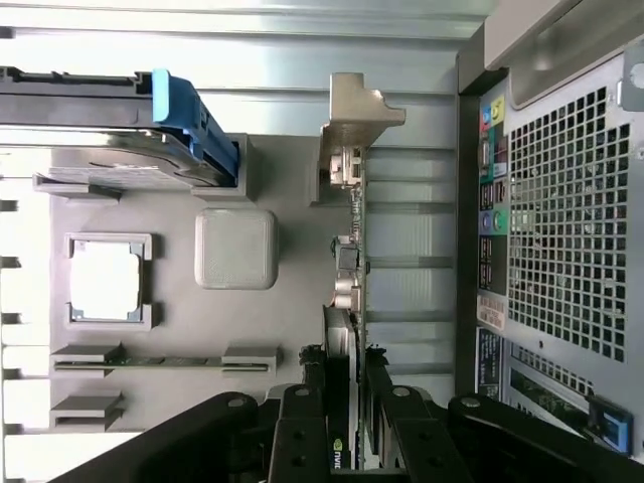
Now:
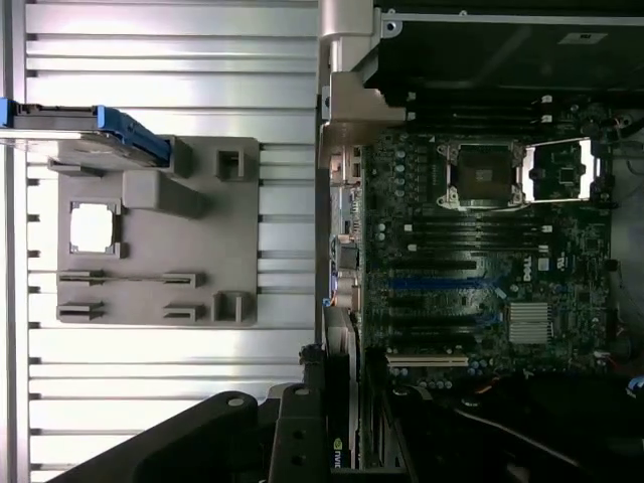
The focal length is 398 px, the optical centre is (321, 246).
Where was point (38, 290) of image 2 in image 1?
[19, 374]
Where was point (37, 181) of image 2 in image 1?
[15, 204]
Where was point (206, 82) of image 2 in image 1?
[282, 51]
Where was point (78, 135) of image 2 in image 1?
[104, 137]
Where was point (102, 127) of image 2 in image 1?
[162, 121]
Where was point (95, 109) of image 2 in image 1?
[143, 80]
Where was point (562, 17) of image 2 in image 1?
out of view
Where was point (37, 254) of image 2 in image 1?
[17, 318]
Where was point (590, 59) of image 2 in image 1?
out of view
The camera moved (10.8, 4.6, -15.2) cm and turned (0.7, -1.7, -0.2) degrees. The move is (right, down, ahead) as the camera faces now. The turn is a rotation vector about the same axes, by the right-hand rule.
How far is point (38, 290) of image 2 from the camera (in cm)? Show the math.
Same point in image 1: (19, 374)
Lens distortion: small
Corrected for the turn = (19, 374) rotated by (-0.7, 1.7, 0.2) degrees = (36, 376)
Shift in y = 376 − 290 = 86 px
Pixels from centre = 376 − 246 = 130 px
Depth = (focal length × move down − pixels from centre × move ahead) ÷ shift = (398 × 4.6 − 130 × (-15.2)) ÷ 86 = (1830.8 − (-1976)) ÷ 86 = 3806.8 ÷ 86 = 44.3 cm
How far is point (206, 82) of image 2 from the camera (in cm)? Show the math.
Same point in image 1: (282, 51)
Lens distortion: small
Corrected for the turn = (282, 51) rotated by (-0.7, 1.7, 0.2) degrees = (295, 57)
Shift in x = 295 − 206 = 89 px
Pixels from centre = 295 − 321 = -26 px
Depth = (focal length × move right − pixels from centre × move ahead) ÷ shift = (398 × 10.8 − (-26) × (-15.2)) ÷ 89 = (4298.4 − 395.2) ÷ 89 = 3903.2 ÷ 89 = 43.9 cm
